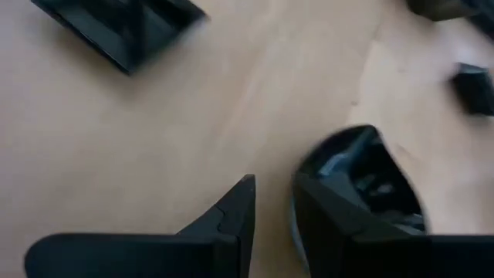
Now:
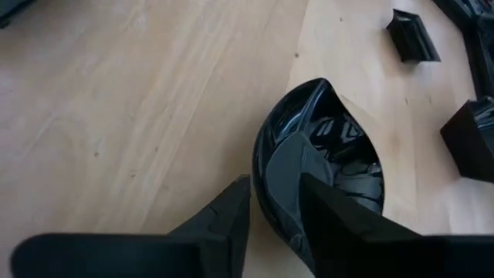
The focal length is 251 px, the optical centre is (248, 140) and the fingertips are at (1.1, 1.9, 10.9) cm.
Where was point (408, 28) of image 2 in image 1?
[477, 81]
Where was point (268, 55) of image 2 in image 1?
[327, 102]
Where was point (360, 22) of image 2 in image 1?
[422, 74]
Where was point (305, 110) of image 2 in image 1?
[349, 153]
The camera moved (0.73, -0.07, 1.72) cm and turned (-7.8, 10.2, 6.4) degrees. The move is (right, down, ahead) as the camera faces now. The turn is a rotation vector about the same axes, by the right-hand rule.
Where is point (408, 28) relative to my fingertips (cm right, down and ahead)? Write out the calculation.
In image 1: (477, 81)
Lens distortion: small
With the camera's turn undone = (477, 81) rotated by (7.8, -10.2, -6.4) degrees = (405, 33)
Shift in y = 33 - 28 = 5 px, too small to triangulate
Estimated depth ≈ 26.5 cm
Right of the camera ≈ 17.2 cm
Down from the camera ≈ -12.1 cm
Offset = (right, down, depth) - fingertips = (17.2, -12.1, 26.5) - (1.1, 1.9, 10.9) = (16.1, -14.0, 15.6) cm
Between the fingers? no
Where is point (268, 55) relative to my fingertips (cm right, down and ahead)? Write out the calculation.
In image 1: (327, 102)
Lens distortion: small
With the camera's turn undone = (327, 102) rotated by (7.8, -10.2, -6.4) degrees = (275, 62)
Shift in x = 275 - 268 = 7 px, too small to triangulate
Estimated depth ≈ 16.3 cm
Right of the camera = (x - centre x) · depth / focal length = (268 - 248) · 16.3 / 251 = 1.3 cm
Down from the camera = (y - centre y) · depth / focal length = (55 - 140) · 16.3 / 251 = -5.5 cm
Offset = (right, down, depth) - fingertips = (1.3, -5.5, 16.3) - (1.1, 1.9, 10.9) = (0.2, -7.4, 5.4) cm
Between the fingers? no
